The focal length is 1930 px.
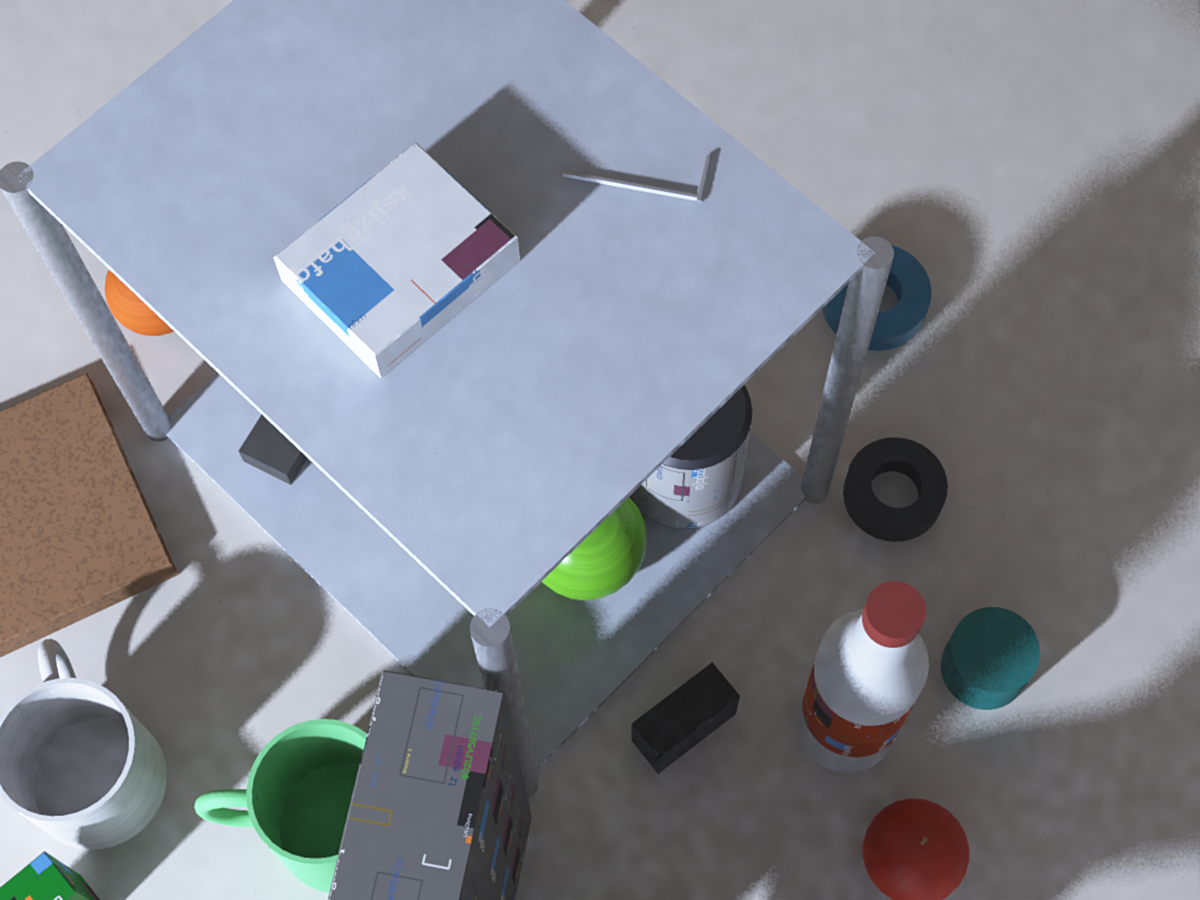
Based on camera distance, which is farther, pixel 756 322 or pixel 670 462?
pixel 670 462

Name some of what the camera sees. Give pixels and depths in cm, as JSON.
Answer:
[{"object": "mug", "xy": [78, 759], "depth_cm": 116.9}]

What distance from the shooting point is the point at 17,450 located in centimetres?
122.6

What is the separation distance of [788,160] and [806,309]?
0.423 m

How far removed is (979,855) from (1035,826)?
0.126 ft

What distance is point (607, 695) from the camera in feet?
3.867

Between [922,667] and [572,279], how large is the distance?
0.951 ft

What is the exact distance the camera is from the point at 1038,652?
1.150m

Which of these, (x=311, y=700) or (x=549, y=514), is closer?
(x=549, y=514)

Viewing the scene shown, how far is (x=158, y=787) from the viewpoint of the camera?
1.149 meters

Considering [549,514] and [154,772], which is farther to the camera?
[154,772]

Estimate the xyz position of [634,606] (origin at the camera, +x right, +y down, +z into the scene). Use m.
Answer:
(0.021, 0.097, 1.200)

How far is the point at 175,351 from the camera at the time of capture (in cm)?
127.6

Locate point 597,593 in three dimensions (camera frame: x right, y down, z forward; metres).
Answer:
(-0.002, 0.086, 1.163)

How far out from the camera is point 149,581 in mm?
1204

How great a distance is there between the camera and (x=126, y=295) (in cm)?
123.4

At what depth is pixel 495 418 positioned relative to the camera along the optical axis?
905mm
